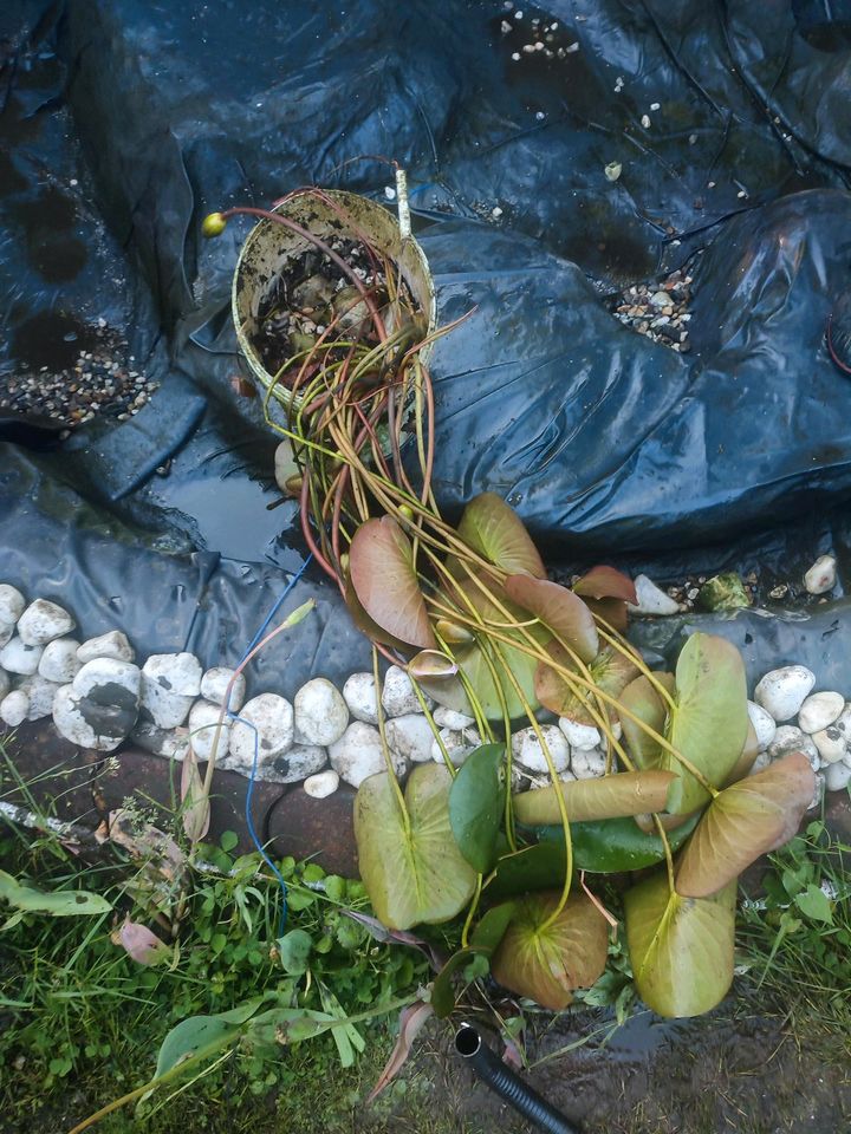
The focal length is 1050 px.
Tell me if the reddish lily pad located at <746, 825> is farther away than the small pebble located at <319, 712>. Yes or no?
No.

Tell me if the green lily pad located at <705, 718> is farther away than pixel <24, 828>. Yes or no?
No.

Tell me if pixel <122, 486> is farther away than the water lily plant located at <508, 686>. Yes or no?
Yes.

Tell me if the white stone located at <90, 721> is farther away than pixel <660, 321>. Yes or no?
No.

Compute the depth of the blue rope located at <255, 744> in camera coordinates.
1306 mm.

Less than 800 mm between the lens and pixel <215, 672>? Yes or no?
No.

